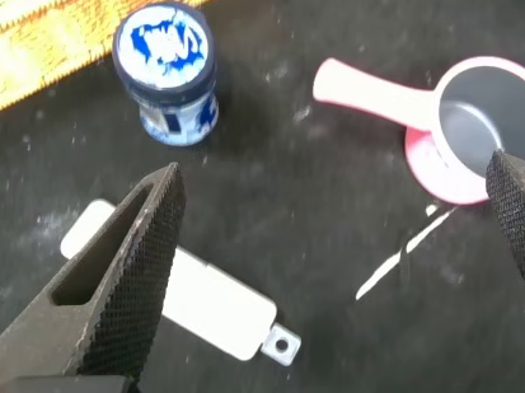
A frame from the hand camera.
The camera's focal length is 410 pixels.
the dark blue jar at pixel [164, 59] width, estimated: 4.5cm
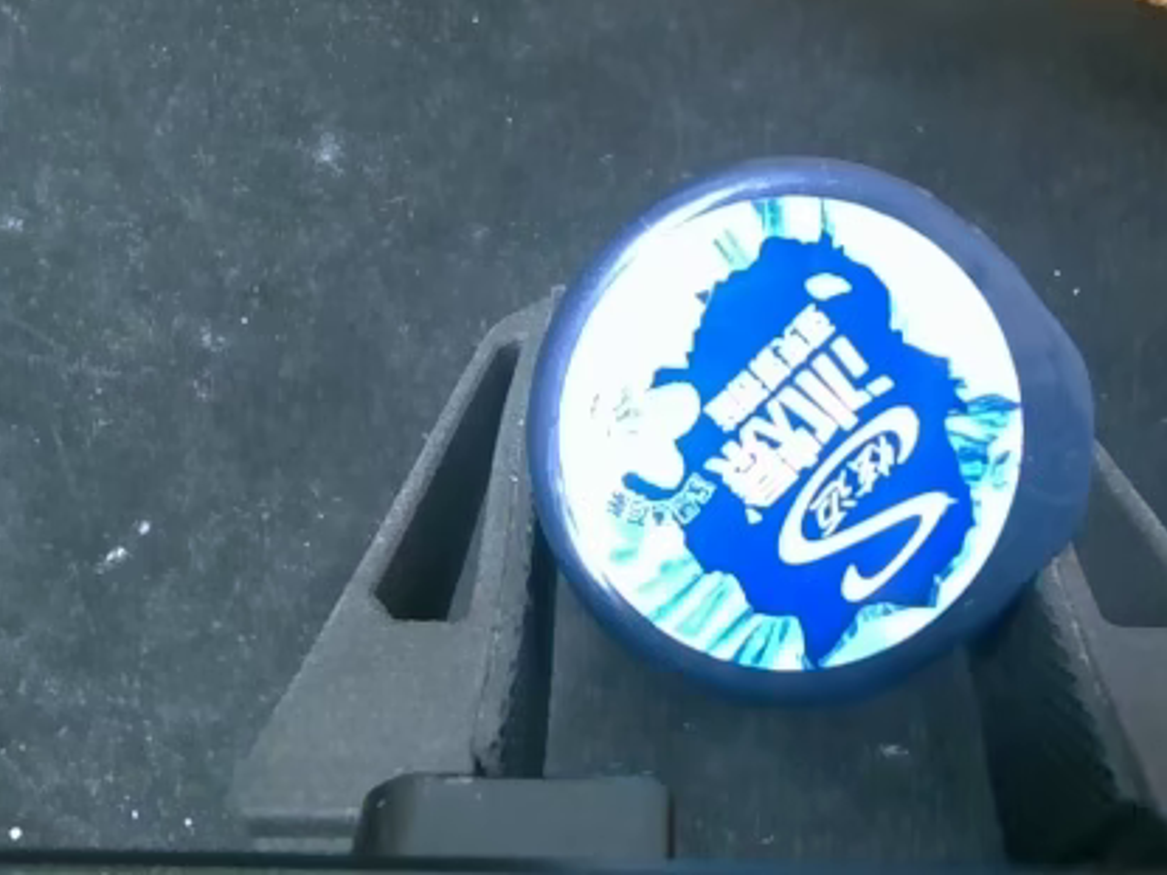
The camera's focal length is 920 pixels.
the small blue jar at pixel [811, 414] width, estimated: 4.8cm
